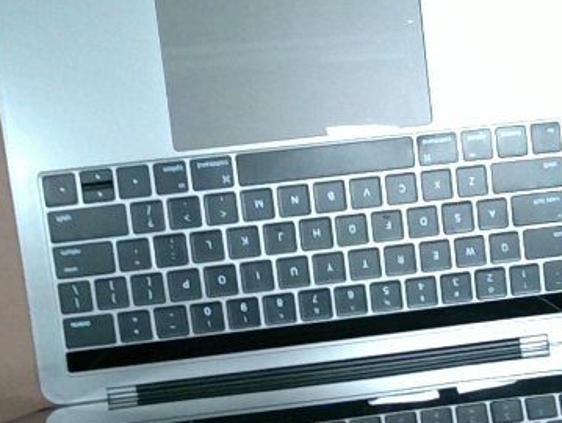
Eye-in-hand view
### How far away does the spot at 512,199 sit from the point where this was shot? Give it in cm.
31

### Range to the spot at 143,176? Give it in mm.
321

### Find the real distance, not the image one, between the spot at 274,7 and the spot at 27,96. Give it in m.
0.13

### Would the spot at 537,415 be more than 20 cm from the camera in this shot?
Yes.

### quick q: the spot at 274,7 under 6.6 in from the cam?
No.

